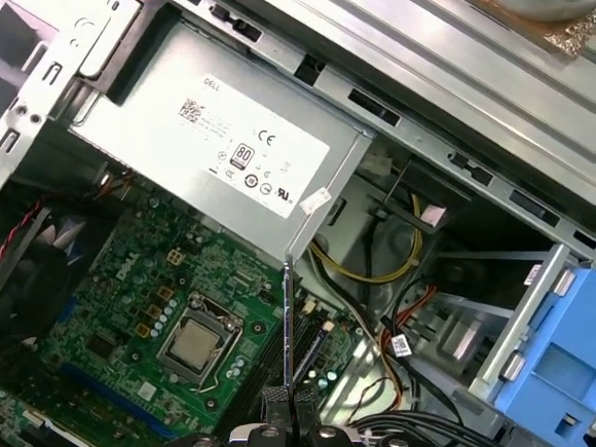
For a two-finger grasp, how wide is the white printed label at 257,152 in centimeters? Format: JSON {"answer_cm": 4.2}
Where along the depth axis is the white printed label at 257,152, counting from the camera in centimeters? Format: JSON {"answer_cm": 20.4}
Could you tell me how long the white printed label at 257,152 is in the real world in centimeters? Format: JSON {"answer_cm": 7.5}
